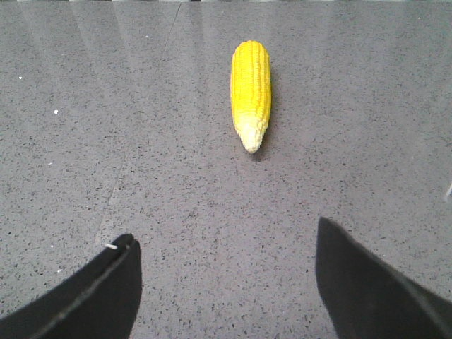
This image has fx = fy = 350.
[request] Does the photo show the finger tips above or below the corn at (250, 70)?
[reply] In the photo, the finger tips are below the corn at (250, 70).
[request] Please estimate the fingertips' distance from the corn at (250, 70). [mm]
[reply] It's 326 millimeters.
